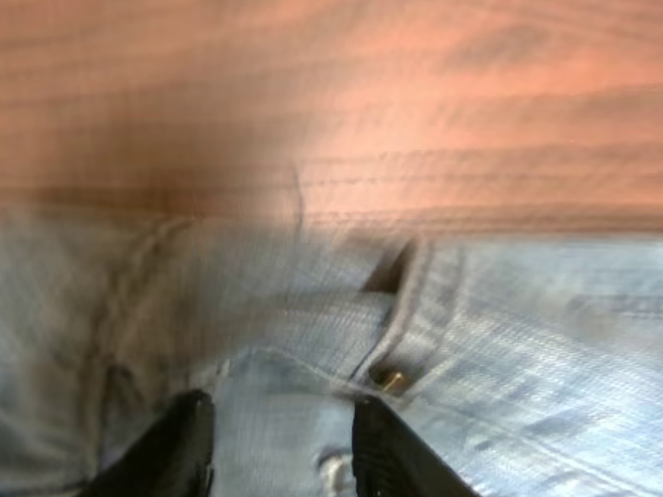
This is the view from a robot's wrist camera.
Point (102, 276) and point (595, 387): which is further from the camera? point (595, 387)
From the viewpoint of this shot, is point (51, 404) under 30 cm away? Yes.
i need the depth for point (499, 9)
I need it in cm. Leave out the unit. 14.8
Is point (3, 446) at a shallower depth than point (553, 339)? Yes.
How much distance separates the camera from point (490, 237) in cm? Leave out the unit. 15.2
